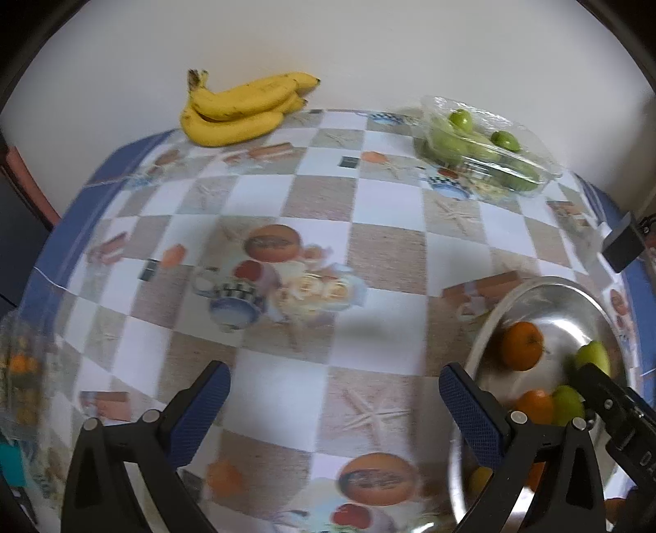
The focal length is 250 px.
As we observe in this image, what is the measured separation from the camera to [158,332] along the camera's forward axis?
18.0 cm

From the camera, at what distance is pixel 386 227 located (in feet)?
0.707

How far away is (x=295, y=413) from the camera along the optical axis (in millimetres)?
152

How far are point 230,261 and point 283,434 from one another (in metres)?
0.147

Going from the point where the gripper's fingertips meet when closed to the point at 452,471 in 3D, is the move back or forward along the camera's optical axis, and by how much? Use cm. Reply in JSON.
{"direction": "back", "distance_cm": 2.8}

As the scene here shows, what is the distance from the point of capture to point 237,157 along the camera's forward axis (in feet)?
0.925

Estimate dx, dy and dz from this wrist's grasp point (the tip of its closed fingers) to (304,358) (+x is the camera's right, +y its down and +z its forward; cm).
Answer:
(-1.9, 1.4, 3.9)

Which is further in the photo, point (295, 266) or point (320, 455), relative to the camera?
point (295, 266)

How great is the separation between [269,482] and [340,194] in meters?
0.253

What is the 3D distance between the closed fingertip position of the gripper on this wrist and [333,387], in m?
0.043

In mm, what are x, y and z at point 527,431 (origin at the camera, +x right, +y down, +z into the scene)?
(63, 46, 53)

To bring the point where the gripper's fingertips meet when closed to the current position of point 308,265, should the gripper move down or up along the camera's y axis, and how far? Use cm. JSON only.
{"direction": "up", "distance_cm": 5.3}

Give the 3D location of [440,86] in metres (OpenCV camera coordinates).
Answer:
(0.167, -0.313, 0.270)

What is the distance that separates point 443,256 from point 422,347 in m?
0.082

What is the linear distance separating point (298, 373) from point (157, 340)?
12.9 centimetres

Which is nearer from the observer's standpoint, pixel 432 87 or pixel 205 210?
pixel 205 210

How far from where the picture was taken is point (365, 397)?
156mm

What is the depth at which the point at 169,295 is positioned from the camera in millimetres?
195

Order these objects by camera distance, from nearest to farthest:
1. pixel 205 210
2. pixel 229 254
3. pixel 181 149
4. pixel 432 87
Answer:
pixel 229 254 < pixel 205 210 < pixel 432 87 < pixel 181 149

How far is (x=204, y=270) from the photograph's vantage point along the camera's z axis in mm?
204

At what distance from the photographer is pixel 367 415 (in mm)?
151

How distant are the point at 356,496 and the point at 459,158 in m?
0.336

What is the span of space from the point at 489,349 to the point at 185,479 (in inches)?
9.96

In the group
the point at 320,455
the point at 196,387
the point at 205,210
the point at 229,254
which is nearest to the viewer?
the point at 196,387

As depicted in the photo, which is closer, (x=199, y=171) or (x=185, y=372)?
(x=185, y=372)

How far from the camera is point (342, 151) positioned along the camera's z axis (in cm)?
27.3

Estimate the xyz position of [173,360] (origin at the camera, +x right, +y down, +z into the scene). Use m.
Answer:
(-0.129, 0.058, 0.169)
